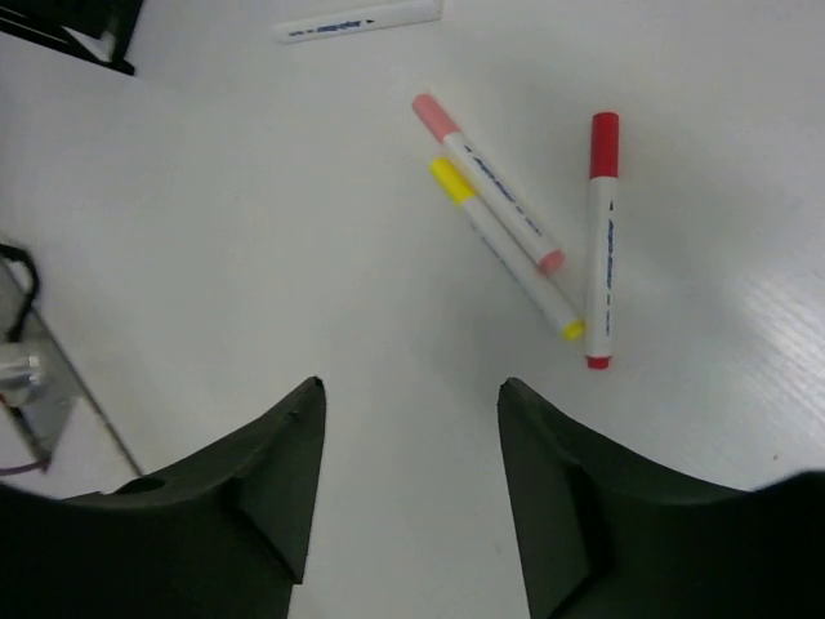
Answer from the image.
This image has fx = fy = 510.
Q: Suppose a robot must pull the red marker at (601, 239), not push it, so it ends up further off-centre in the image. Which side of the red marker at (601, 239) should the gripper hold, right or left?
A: right
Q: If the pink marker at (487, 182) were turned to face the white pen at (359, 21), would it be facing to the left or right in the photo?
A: left
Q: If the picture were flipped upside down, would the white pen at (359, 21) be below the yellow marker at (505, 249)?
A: yes
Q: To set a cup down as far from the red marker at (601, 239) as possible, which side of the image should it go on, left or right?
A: left
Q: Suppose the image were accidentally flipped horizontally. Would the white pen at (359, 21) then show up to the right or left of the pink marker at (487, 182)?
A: right
